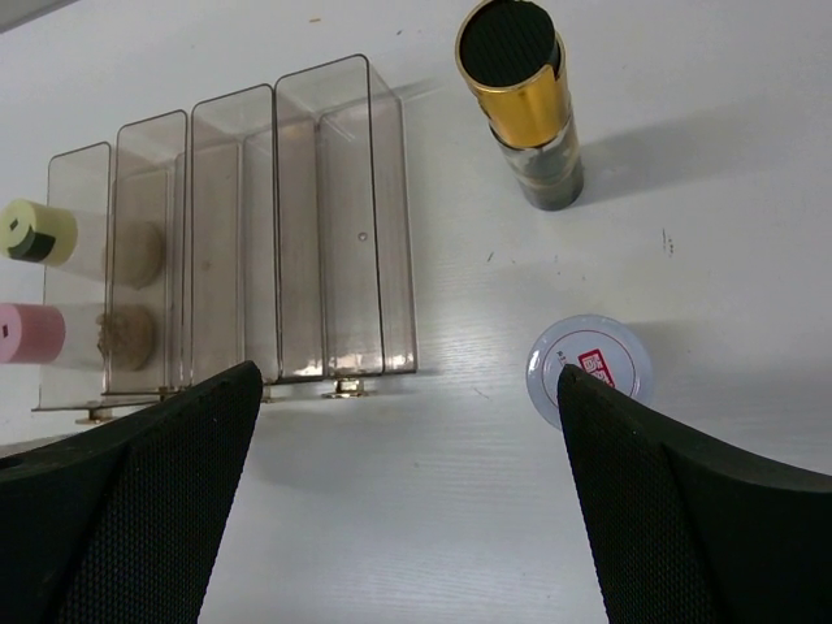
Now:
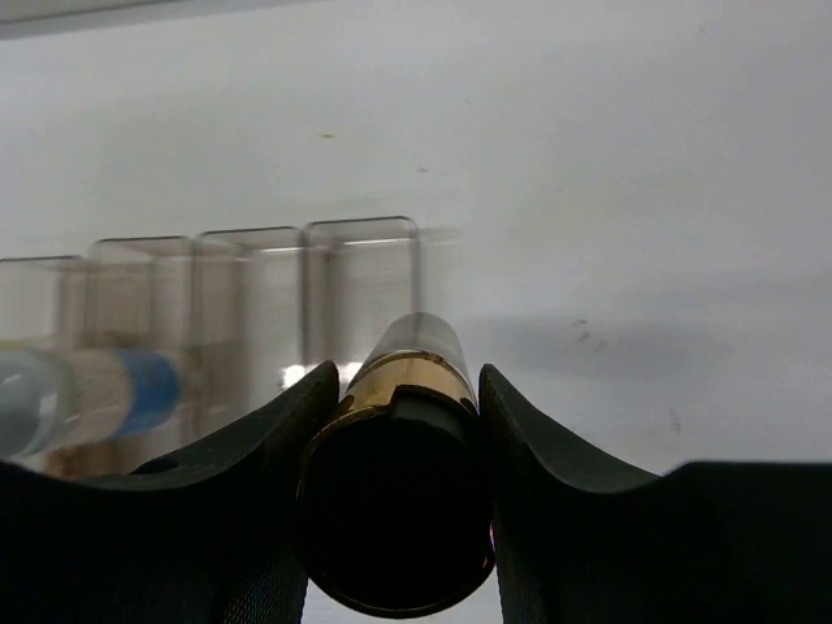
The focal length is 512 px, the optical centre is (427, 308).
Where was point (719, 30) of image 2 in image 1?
out of view
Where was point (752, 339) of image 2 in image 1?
[766, 145]
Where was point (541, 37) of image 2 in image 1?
out of view
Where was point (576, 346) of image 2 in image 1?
hidden
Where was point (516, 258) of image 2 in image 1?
hidden
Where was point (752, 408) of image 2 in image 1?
[769, 222]
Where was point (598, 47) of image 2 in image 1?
out of view
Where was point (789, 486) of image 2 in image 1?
on the gripper
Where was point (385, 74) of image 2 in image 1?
out of view
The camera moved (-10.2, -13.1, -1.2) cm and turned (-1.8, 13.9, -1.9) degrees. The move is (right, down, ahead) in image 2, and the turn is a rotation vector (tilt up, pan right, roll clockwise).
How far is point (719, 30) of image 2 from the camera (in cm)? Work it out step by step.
Same point in image 1: out of view, so can't triangulate
Depth ≈ 38.7 cm
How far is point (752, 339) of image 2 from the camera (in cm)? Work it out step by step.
Same point in image 1: (766, 145)
Lens distortion: small
Corrected for the turn = (766, 145) rotated by (1.8, -13.9, 1.9) degrees = (616, 155)
Parallax in y = 155 - 339 = -184 px
Pixels from centre = 155 - 308 = -153 px
Depth = (focal length × move down - pixels from centre × move ahead) / parallax = (512 × (-13.1) - (-153) × (-1.2)) / (-184) = (-6707.2 - 183.6) / (-184) = -6890.8 / (-184) = 37.5 cm
